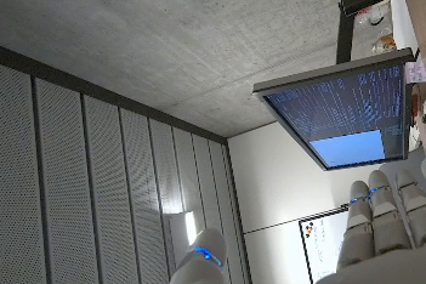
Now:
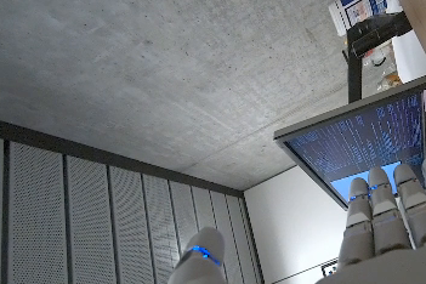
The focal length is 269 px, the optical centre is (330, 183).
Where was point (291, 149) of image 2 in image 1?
[271, 105]
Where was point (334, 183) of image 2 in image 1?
[314, 143]
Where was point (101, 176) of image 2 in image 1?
[74, 106]
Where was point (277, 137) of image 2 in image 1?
[257, 90]
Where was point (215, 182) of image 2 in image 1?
[198, 126]
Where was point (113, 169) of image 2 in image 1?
[87, 99]
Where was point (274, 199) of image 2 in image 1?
[258, 150]
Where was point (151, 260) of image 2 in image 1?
[128, 197]
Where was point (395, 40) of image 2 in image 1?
[392, 1]
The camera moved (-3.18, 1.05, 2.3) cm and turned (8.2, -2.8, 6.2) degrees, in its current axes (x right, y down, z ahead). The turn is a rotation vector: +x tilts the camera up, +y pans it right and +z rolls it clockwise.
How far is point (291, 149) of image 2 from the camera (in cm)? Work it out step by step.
Match in image 1: (271, 105)
Lens distortion: small, but non-square pixels can throw off triangulation
Depth ~ 69.4 cm
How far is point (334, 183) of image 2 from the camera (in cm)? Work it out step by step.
Match in image 1: (314, 143)
Lens distortion: small
Without the rotation = (314, 143) rotated by (-8.2, 2.8, -6.2) degrees = (325, 183)
Parallax in x = 325 - 334 = -9 px, too small to triangulate
Depth ~ 92.0 cm
